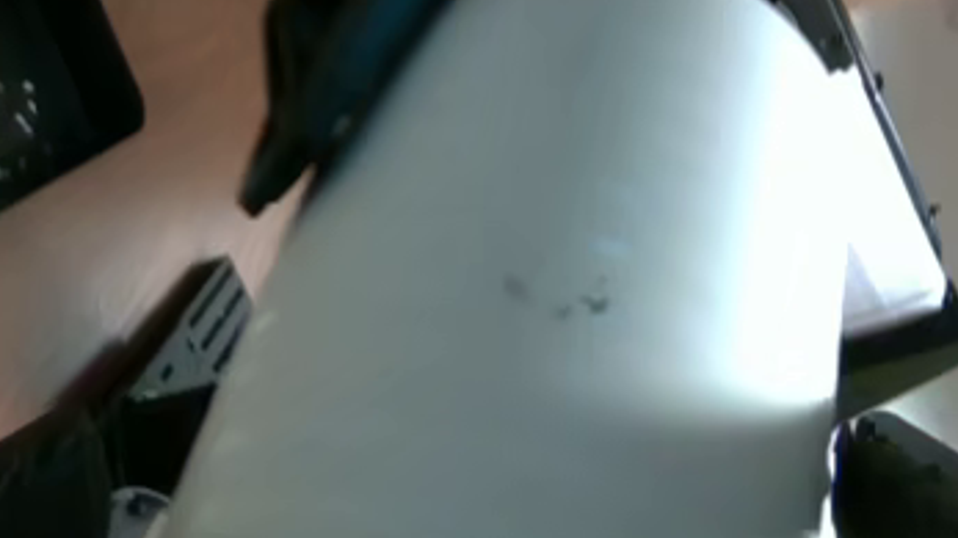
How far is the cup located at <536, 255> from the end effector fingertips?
Approx. 1.1 inches
